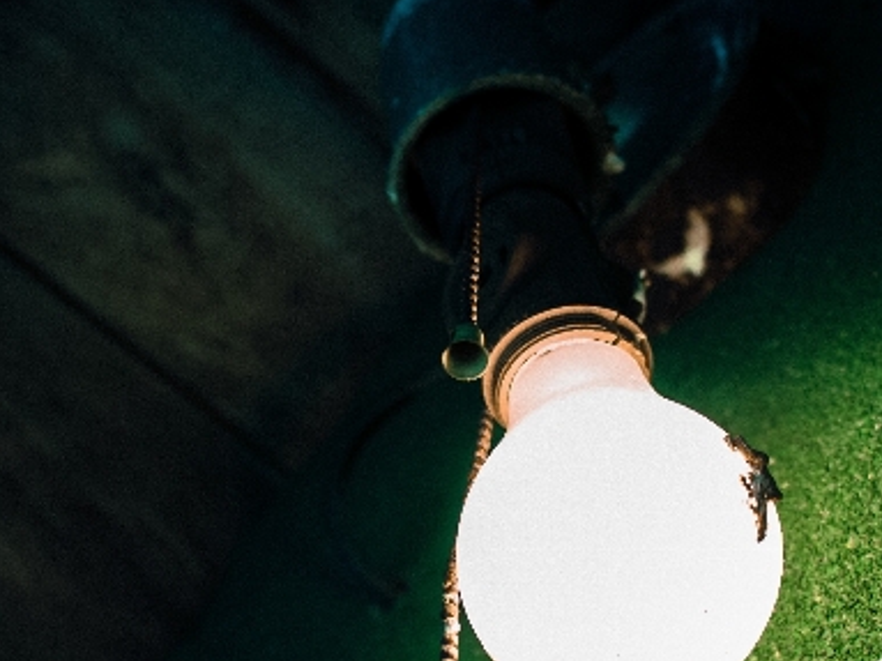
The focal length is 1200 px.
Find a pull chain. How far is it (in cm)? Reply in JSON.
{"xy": [454, 632], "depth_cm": 24.6}
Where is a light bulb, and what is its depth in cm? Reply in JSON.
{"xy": [613, 542], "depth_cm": 21.1}
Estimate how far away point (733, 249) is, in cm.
35.6
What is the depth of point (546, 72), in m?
0.339
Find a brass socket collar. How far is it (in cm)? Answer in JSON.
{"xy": [556, 332], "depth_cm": 26.1}
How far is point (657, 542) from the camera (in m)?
0.211
